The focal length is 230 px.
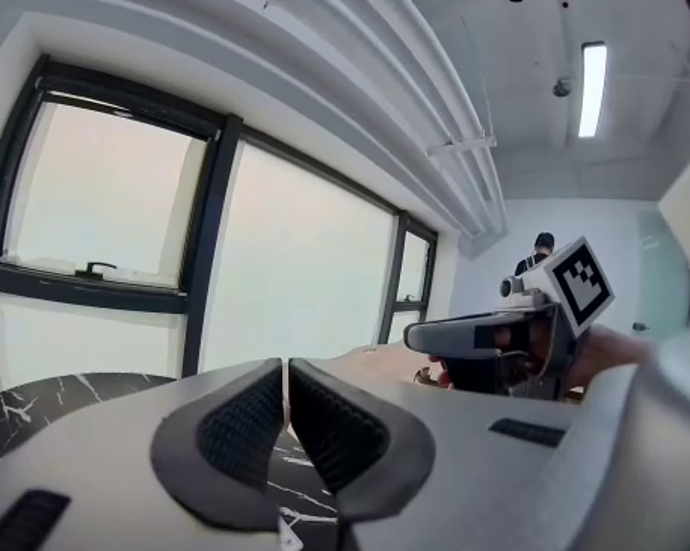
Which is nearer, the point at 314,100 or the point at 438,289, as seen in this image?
the point at 314,100

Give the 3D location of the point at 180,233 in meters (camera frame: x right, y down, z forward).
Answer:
(-0.709, -0.175, 0.810)

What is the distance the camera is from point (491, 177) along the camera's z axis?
163.6 cm

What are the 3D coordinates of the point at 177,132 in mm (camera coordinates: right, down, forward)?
(-685, -610, 675)

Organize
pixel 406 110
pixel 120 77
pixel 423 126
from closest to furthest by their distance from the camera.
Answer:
1. pixel 120 77
2. pixel 406 110
3. pixel 423 126

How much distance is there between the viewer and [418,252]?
2596 millimetres

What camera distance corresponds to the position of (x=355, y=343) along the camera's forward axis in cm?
191.2

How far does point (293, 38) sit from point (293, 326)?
149.3 centimetres

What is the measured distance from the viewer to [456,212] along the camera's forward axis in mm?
2483

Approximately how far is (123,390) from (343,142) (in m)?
1.327

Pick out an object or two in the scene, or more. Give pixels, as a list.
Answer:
- window (112, 210)

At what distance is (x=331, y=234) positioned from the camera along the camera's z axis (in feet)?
5.020

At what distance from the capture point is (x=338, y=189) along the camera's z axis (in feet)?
5.028

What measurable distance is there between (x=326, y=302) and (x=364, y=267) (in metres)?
0.462

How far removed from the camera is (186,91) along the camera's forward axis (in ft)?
1.979

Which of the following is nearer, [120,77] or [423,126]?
[120,77]

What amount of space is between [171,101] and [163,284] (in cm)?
81.7

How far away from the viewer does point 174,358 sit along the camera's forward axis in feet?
2.812
